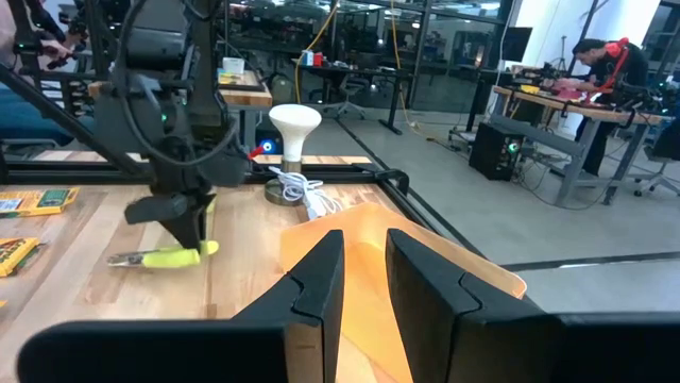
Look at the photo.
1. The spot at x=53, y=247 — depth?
It's 46.3 cm away.
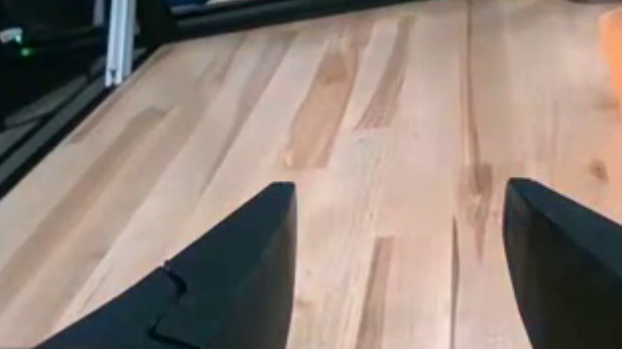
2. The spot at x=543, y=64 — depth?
It's 49.6 cm away.
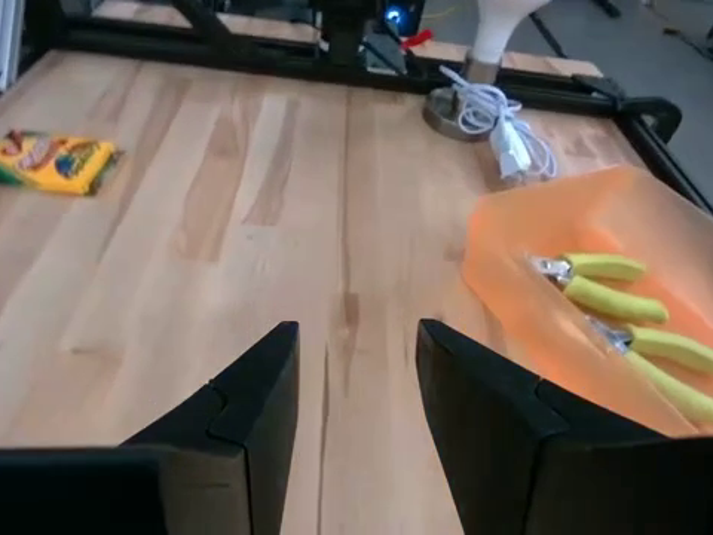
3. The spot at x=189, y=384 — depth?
It's 29.7 cm away.
